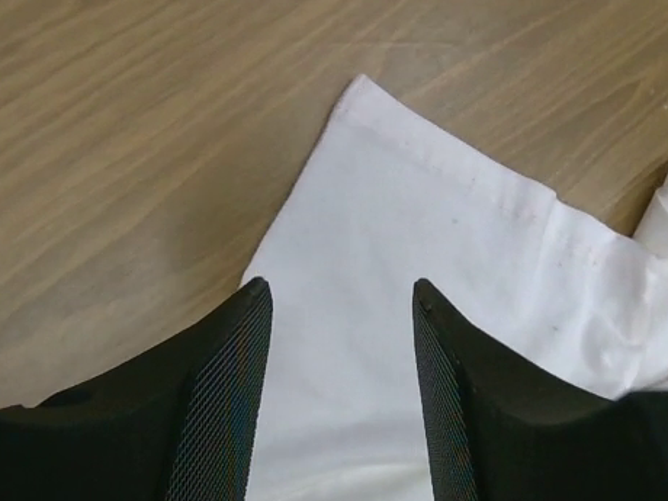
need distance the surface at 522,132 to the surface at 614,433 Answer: about 0.251 meters
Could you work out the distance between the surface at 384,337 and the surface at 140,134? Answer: about 0.134 meters
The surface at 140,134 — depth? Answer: about 0.234 meters
